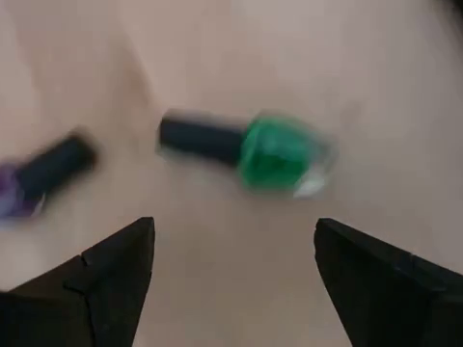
### Determine the left-right offset of the dark cap located at (202, 139) from the fingertips.
left 0.01 m

### To point directly at the green bottle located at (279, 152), which way does the arm need to shift in the wrist camera view, upward or downward?
up

### Teleop question: on the wrist feed, do I drive up or down to aim at the dark cap located at (202, 139)?
up

### left or right for the green bottle
right

